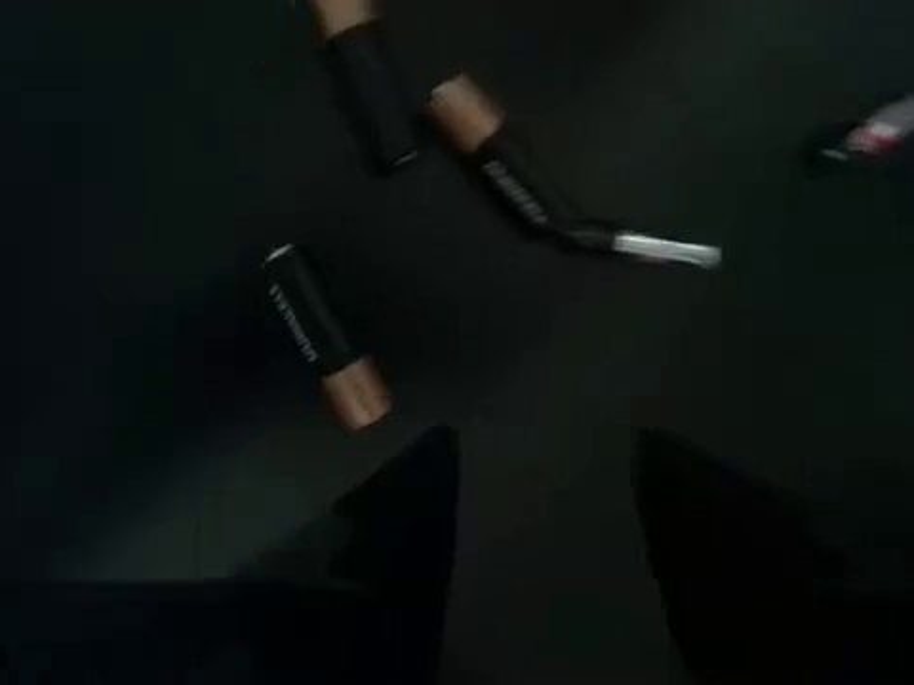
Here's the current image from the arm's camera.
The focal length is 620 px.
State the gripper-frame displacement from the fingertips to the dark copper-ended battery seen at [326, 341].
(A) 5.1 cm to the left, 0.2 cm up and 5.5 cm forward (B) 5.1 cm to the right, 0.2 cm up and 5.5 cm forward
=> A
